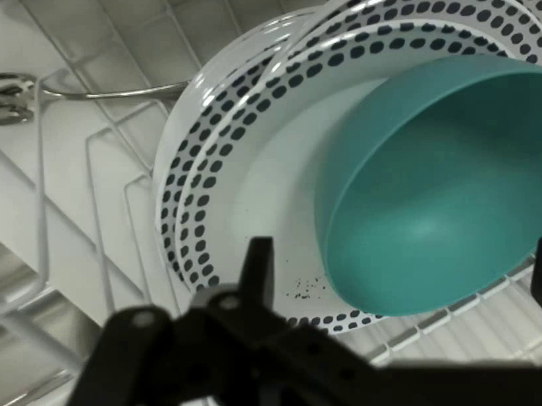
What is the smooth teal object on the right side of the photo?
The smooth teal object is a bowl.
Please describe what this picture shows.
The picture shows a teal bowl resting against white plates with dark dotted rims in a white wire rack, with a black gripper in the foreground.
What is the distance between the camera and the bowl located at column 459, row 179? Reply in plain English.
The bowl located at column 459, row 179 has a depth from the camera of 32.2 cm.
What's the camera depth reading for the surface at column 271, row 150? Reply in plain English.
From the look of it, the surface at column 271, row 150 is 28.2 cm from the camera.
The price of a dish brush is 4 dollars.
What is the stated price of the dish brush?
The stated price of the dish brush is 4 dollars.
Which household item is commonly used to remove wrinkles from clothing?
A clothes iron
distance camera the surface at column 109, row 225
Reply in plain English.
From the viewpoint of this photo, the surface at column 109, row 225 is 38.3 cm away.
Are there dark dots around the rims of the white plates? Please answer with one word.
Yes
